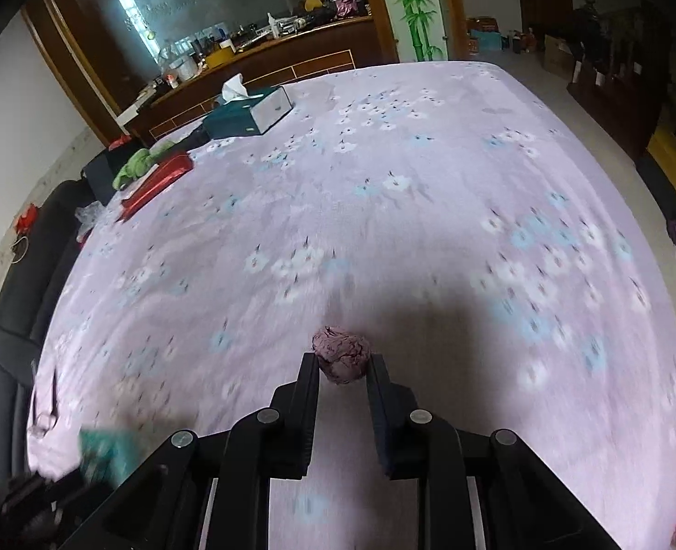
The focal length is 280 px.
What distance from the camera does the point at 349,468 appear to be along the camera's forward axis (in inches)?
5.23

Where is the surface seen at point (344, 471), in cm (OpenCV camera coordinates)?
(0.4, 11.1, 13.2)

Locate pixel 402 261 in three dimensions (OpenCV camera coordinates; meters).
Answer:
(0.046, -0.010, 0.199)

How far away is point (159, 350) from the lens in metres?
0.219

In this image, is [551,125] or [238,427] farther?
[551,125]

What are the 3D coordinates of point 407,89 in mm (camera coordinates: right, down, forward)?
(109, -294, 369)

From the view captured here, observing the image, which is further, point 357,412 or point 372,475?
point 357,412

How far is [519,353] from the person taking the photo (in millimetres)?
140

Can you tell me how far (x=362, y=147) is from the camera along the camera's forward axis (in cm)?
29.5

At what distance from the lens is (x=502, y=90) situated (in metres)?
0.317

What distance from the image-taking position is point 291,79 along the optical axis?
2.640ft

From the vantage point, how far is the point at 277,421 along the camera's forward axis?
0.241 feet

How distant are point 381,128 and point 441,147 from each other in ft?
0.279

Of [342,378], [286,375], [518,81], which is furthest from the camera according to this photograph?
[518,81]

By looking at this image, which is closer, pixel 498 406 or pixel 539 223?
pixel 498 406

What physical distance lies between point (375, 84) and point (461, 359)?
45.9cm

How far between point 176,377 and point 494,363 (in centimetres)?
23.6

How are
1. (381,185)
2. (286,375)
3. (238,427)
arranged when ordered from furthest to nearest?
(381,185), (286,375), (238,427)

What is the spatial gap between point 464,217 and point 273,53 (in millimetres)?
918

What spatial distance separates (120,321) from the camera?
26.0cm

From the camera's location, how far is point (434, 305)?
0.174 m

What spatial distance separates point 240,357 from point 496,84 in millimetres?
519

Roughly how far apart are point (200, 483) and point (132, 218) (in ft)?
1.627
